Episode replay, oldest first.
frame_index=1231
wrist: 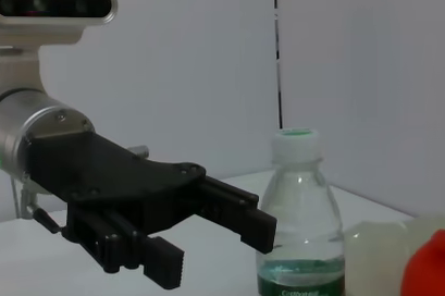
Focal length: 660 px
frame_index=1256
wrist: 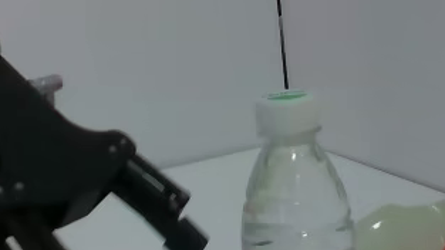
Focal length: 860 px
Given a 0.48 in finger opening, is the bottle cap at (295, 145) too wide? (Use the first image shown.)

yes

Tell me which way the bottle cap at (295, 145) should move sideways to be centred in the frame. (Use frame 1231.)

left

